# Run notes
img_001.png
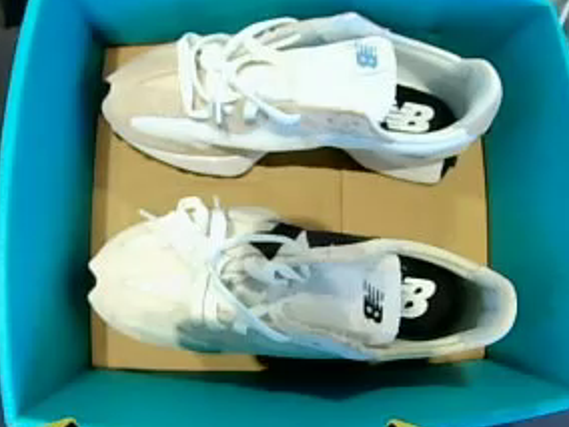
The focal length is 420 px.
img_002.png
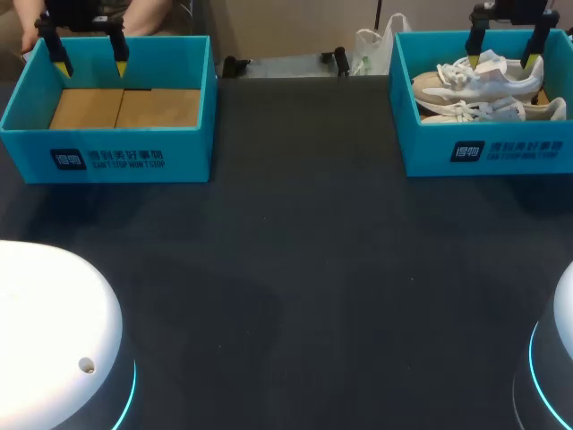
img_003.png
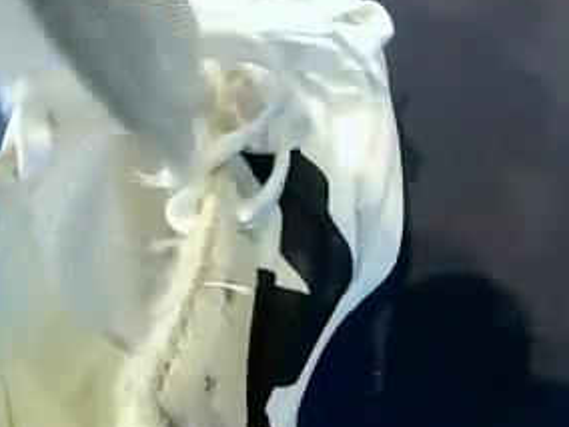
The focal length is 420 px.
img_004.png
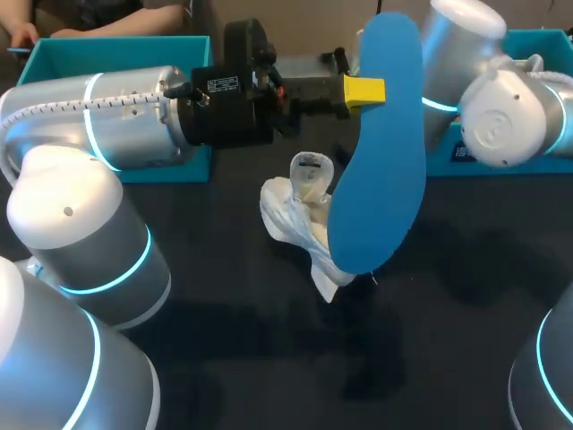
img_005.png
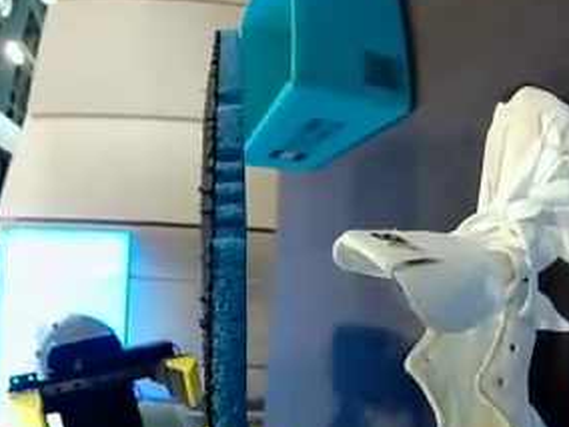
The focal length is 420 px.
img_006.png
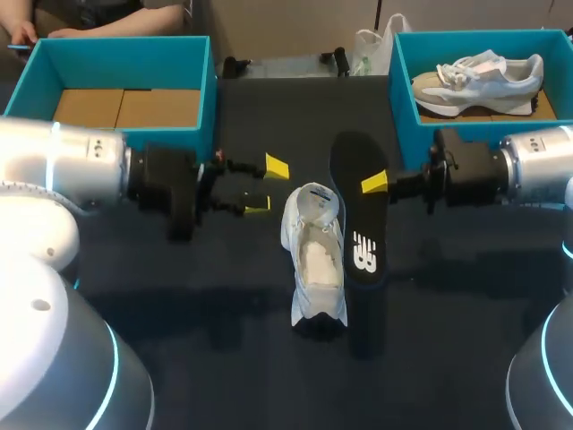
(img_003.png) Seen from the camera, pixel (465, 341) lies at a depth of 182 mm.
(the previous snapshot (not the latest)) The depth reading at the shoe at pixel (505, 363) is 167 mm.
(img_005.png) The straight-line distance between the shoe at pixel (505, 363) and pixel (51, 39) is 2646 mm.
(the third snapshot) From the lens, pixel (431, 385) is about 182 mm away.
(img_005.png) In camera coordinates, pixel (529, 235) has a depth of 189 mm.
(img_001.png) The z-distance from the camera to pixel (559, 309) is 259 mm.
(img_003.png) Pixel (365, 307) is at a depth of 199 mm.
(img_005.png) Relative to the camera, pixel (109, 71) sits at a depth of 2151 mm.
